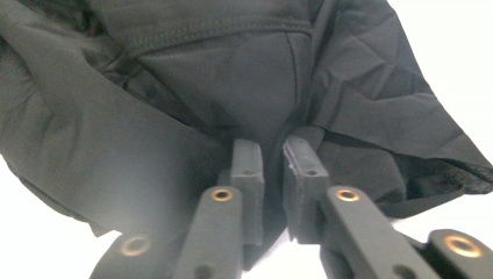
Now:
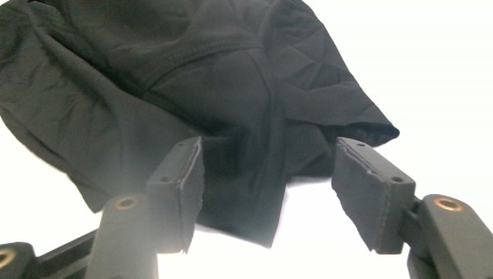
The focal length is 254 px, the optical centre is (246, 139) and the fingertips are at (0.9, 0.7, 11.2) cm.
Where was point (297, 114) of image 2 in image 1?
[357, 130]
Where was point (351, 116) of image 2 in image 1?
[432, 146]
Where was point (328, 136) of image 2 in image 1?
[403, 169]
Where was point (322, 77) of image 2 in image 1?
[394, 84]
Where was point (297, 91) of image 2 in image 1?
[360, 99]
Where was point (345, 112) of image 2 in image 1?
[424, 138]
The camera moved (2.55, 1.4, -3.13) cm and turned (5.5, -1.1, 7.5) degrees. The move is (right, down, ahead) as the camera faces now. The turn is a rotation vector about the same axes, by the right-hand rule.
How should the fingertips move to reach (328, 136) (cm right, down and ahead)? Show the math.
In image 1: (403, 169)
Lens distortion: small
With the camera's turn undone = (403, 169) rotated by (-5.5, 1.1, -7.5) degrees = (416, 173)
Shift in x = 416 - 328 = 88 px
Pixels from centre = 416 - 246 = 170 px
Depth = (focal length * move right - pixels from centre * move ahead) / shift = (254 * 2.55 - 170 * (-3.13)) / 88 = (647.7 - (-532.1)) / 88 = 1179.8 / 88 = 13.4 cm
Right of the camera = (x - centre x) * depth / focal length = (328 - 246) * 13.4 / 254 = 4.3 cm
Down from the camera = (y - centre y) * depth / focal length = (136 - 139) * 13.4 / 254 = -0.2 cm
Offset = (right, down, depth) - fingertips = (4.3, -0.2, 13.4) - (0.9, 0.7, 11.2) = (3.4, -0.9, 2.2) cm
Would the fingertips close on that exact spot? no
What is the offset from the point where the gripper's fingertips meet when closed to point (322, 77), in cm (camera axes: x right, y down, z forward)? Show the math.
In image 1: (394, 84)
Lens distortion: small
With the camera's turn undone = (394, 84) rotated by (-5.5, 1.1, -7.5) degrees = (391, 90)
Shift in x = 391 - 322 = 69 px
Pixels from centre = 391 - 246 = 145 px
Depth = (focal length * move right - pixels from centre * move ahead) / shift = (254 * 2.55 - 145 * (-3.13)) / 69 = (647.7 - (-453.85)) / 69 = 1101.55 / 69 = 16.0 cm
Right of the camera = (x - centre x) * depth / focal length = (322 - 246) * 16.0 / 254 = 4.8 cm
Down from the camera = (y - centre y) * depth / focal length = (77 - 139) * 16.0 / 254 = -3.9 cm
Offset = (right, down, depth) - fingertips = (4.8, -3.9, 16.0) - (0.9, 0.7, 11.2) = (3.9, -4.6, 4.8) cm
Would the fingertips close on that exact spot? no
